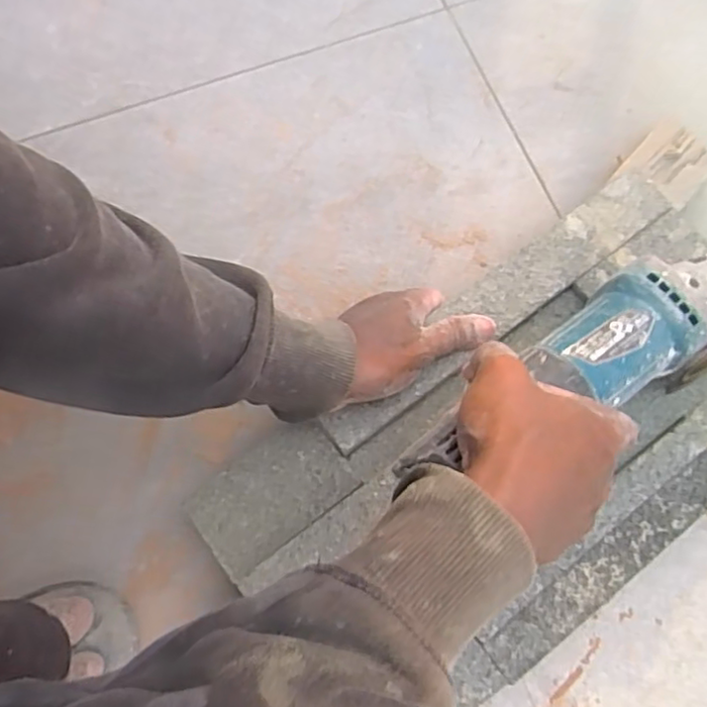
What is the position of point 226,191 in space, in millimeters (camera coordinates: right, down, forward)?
(-102, -130, 525)

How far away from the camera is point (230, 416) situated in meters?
0.475

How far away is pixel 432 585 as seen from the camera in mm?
234

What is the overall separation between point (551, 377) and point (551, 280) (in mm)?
127

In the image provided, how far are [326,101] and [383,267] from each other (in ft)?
0.523

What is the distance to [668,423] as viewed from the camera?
0.426m

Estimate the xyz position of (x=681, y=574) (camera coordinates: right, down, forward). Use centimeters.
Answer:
(22.4, 15.1, 44.7)

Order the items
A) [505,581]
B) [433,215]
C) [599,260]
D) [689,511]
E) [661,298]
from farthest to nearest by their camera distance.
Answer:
[433,215], [599,260], [689,511], [661,298], [505,581]

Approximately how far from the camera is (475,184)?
53.3 cm

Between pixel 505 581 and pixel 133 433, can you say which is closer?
pixel 505 581

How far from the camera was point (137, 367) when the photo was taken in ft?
1.032

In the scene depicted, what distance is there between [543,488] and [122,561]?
11.77 inches

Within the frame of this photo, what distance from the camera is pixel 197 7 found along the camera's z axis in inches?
22.68

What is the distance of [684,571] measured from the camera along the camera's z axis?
1.467 feet

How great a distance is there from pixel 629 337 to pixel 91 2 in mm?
527

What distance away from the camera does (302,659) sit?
202 mm

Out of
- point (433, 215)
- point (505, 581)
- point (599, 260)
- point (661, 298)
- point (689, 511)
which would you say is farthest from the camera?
point (433, 215)

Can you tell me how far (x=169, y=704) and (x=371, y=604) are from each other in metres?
0.070

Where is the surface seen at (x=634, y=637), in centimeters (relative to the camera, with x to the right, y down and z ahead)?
(18.6, 18.8, 43.3)

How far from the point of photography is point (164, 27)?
56.3 cm

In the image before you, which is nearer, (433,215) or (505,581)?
(505,581)

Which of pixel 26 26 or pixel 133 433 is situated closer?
pixel 133 433

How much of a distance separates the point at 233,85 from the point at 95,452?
1.051 feet
